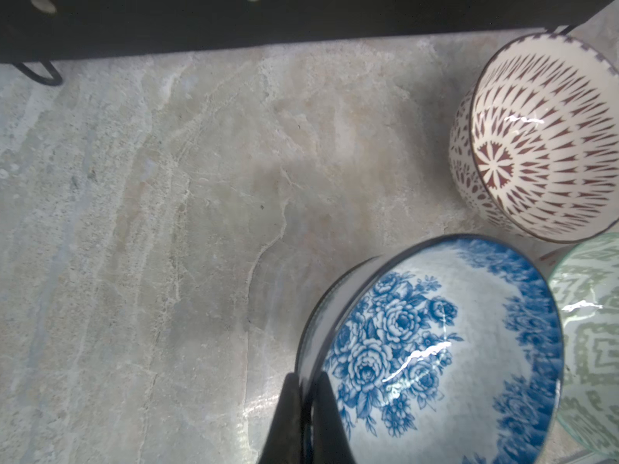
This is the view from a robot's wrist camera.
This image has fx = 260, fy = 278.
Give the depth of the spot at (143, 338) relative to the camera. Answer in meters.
0.166 m
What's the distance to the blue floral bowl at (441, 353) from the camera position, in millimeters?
140 mm
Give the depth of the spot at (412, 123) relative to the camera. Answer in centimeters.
20.4 cm
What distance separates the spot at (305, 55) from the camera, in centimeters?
19.4 cm
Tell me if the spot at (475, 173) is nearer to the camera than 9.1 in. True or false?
true
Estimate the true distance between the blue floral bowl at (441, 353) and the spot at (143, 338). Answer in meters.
0.181 m
